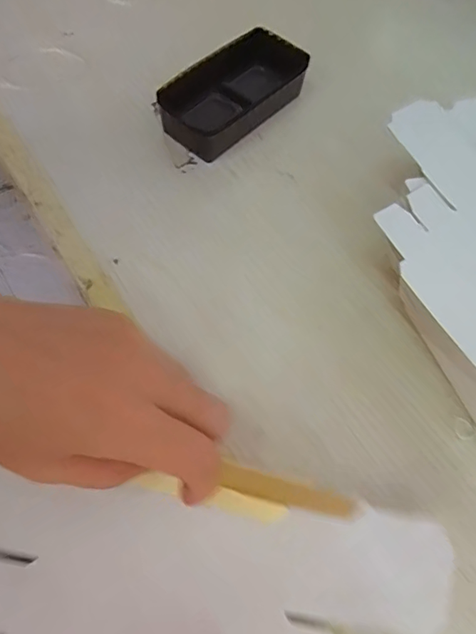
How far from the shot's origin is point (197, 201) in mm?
335

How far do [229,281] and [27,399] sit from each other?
167 mm

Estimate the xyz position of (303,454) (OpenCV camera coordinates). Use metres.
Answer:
(0.034, 0.071, 0.252)

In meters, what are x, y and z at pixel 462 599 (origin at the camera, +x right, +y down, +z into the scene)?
(0.106, 0.133, 0.228)

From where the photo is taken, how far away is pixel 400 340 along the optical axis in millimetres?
295

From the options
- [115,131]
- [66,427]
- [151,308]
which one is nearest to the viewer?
[66,427]

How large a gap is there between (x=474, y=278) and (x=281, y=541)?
16.9cm

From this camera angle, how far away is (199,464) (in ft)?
0.649

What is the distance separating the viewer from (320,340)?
29.5cm

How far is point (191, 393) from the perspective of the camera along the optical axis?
196 mm

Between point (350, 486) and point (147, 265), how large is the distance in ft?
0.574

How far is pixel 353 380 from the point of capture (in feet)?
0.921

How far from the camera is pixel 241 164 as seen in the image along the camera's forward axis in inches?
13.82

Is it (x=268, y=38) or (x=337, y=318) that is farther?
(x=268, y=38)

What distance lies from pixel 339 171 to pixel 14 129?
23.9cm

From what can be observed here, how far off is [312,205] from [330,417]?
15.5 centimetres

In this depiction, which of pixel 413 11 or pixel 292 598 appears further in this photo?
pixel 413 11

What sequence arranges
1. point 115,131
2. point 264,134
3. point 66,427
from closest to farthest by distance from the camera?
point 66,427, point 264,134, point 115,131

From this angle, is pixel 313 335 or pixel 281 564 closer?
pixel 281 564

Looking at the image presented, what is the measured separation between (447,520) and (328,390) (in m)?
0.087

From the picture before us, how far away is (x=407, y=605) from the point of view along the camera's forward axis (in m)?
0.217

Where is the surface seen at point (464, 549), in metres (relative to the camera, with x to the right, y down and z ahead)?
(0.111, 0.114, 0.238)

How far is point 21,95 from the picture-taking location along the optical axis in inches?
14.80
